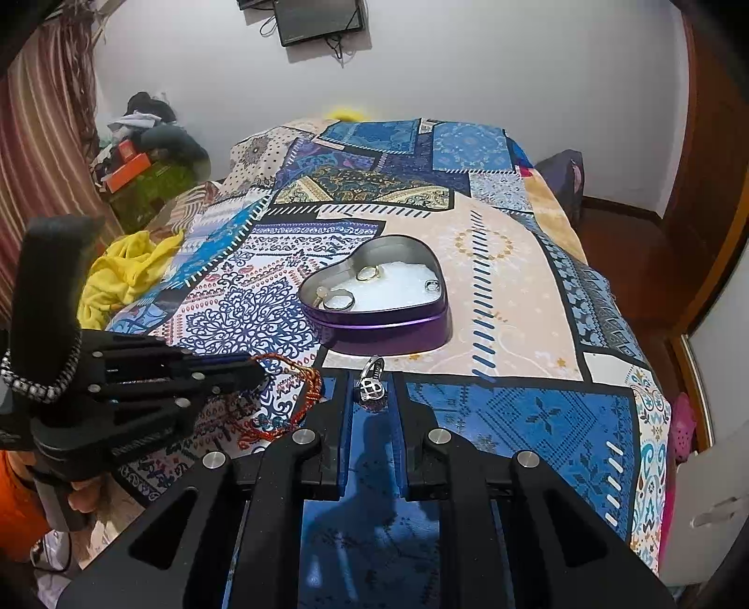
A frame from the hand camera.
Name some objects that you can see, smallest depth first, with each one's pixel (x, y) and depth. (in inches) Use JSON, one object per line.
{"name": "patchwork bedspread", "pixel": [540, 355], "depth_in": 5.8}
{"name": "purple heart-shaped tin", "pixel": [427, 327], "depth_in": 6.4}
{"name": "yellow cloth", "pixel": [346, 115], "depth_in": 48.1}

